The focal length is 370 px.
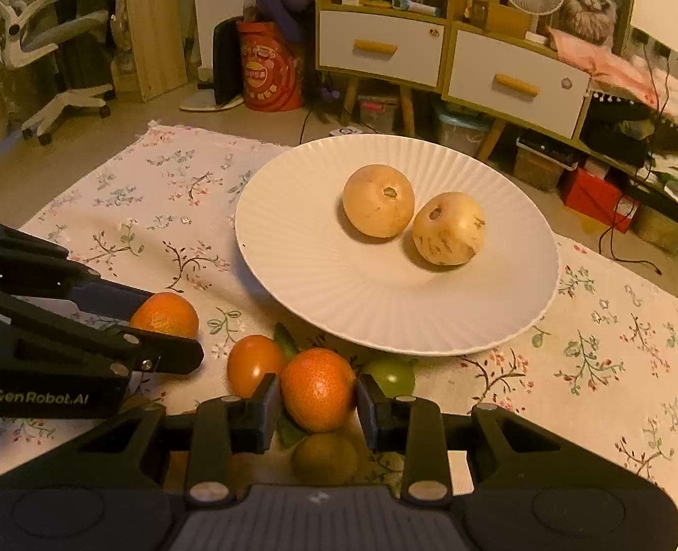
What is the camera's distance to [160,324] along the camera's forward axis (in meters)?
0.16

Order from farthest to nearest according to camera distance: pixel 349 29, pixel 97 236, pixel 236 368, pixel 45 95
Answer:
1. pixel 45 95
2. pixel 349 29
3. pixel 97 236
4. pixel 236 368

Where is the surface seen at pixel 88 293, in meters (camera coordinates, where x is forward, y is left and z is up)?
(0.150, 0.121, -0.007)

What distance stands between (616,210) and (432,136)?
613mm

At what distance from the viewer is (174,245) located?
23.5 centimetres

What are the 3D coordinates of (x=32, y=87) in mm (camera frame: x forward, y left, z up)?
(1224, 1556, 1021)

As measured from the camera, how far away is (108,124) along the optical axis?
50.02 inches

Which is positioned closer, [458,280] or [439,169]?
[458,280]

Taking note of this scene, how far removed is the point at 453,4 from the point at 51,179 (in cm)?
136.6

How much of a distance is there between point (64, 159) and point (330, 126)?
101.7cm

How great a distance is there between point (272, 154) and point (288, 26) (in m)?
0.95

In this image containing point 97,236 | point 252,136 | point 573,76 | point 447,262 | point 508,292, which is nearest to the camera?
point 508,292

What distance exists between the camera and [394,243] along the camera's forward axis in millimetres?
261

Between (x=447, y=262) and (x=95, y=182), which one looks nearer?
(x=447, y=262)

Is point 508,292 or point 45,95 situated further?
point 45,95

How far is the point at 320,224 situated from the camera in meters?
0.26

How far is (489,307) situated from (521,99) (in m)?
0.87

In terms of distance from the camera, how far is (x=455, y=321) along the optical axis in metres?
0.19

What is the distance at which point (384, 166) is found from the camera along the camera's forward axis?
245 mm

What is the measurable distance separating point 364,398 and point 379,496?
0.06 m

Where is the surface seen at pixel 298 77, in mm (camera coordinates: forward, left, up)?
(1170, 132, 701)

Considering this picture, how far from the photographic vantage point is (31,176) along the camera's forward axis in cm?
101.3

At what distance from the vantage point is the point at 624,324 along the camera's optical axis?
0.718 ft
